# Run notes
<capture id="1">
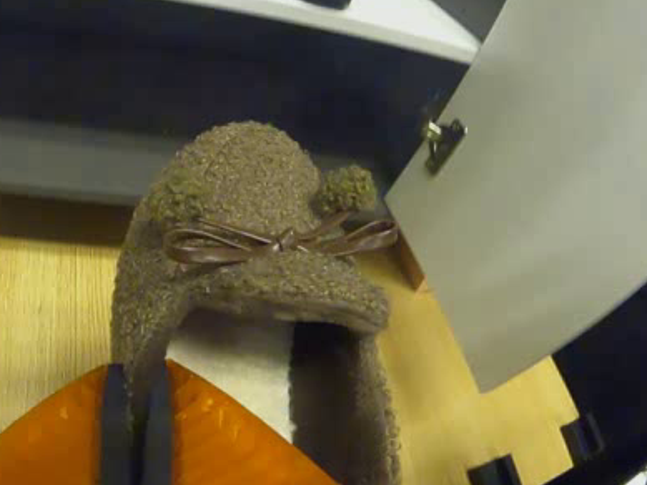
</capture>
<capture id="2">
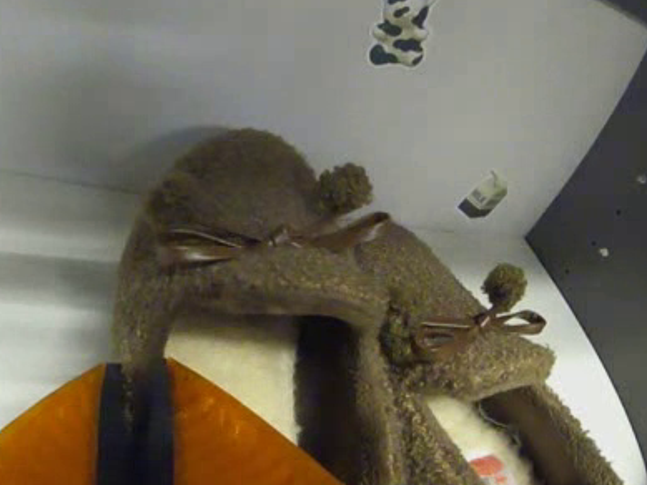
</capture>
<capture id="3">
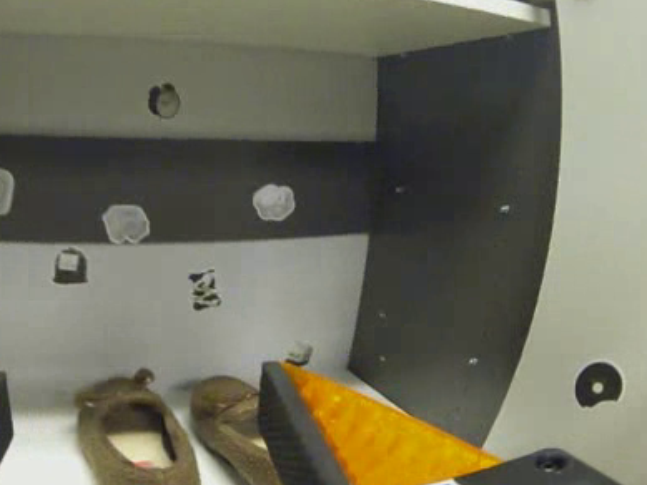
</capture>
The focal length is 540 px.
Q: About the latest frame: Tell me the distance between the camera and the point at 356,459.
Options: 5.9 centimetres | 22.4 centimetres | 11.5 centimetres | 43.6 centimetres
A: 11.5 centimetres
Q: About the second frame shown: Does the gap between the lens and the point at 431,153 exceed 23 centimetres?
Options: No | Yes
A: Yes
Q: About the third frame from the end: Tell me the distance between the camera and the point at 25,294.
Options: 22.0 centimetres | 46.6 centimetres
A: 46.6 centimetres
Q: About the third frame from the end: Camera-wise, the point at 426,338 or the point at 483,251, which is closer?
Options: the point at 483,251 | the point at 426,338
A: the point at 483,251
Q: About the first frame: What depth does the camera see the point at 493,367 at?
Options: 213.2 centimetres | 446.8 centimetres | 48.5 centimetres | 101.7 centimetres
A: 48.5 centimetres
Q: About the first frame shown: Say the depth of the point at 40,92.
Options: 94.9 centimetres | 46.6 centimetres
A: 46.6 centimetres
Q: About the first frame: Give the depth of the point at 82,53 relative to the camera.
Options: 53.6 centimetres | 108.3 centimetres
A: 53.6 centimetres
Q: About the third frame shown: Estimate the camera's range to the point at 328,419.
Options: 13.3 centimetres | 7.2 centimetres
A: 13.3 centimetres
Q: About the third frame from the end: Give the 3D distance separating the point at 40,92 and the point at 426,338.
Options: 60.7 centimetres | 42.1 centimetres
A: 60.7 centimetres
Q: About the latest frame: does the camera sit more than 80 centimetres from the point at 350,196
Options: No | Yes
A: No
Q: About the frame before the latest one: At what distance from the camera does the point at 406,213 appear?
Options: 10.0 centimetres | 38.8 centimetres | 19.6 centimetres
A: 38.8 centimetres
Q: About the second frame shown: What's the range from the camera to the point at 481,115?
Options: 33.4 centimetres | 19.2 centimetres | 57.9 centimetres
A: 33.4 centimetres
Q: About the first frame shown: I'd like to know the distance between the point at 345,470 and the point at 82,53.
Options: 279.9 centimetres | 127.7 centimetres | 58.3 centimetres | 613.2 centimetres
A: 58.3 centimetres
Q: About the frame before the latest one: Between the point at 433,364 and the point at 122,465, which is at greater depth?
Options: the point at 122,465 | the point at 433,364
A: the point at 433,364
